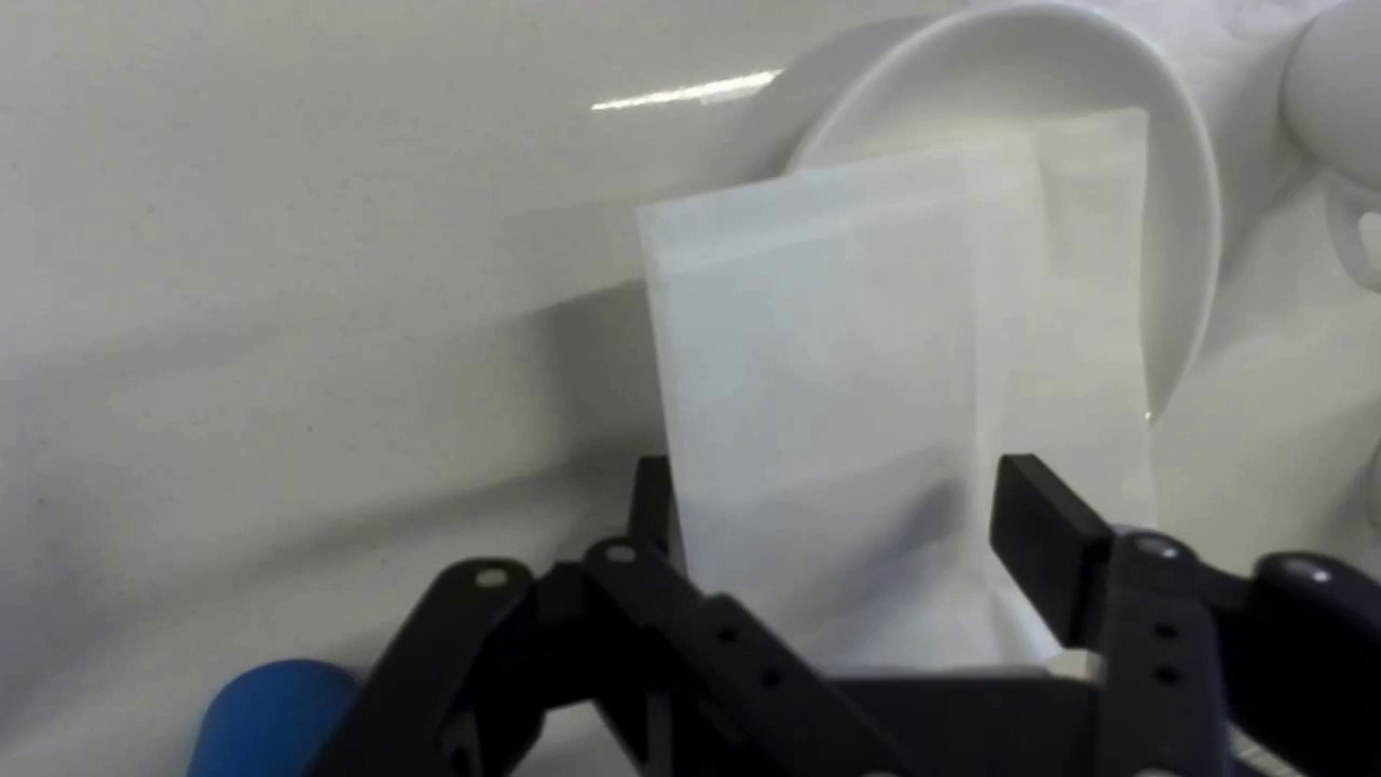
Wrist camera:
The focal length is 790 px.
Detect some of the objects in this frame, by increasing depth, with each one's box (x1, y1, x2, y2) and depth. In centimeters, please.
1. blue cylindrical object: [187, 659, 357, 777], 14.0 cm
2. white paper napkin: [639, 112, 1146, 668], 15.8 cm
3. white plate: [787, 3, 1222, 418], 16.7 cm

